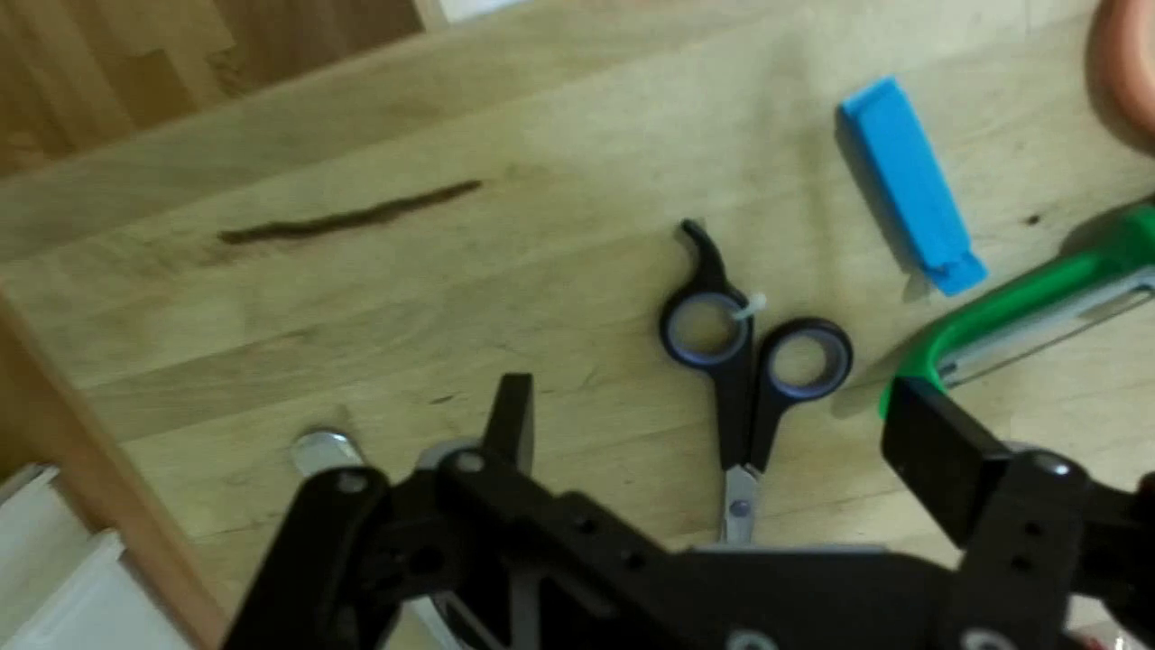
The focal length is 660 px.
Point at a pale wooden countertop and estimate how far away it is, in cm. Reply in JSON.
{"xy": [540, 298], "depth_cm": 20.7}
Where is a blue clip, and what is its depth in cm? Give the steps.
Pixel: (911, 186)
Endpoints: (866, 88), (968, 287)
Apparent span = sqrt((968 - 866)^2 + (287 - 88)^2) = 224 px
Actual span: about 6.5 cm
Depth = focal length * actual span / apparent span = 660 * 6.5 / 224 = 19.2 cm
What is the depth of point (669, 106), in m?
0.179
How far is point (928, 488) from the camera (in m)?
0.140
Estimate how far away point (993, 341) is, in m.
0.191
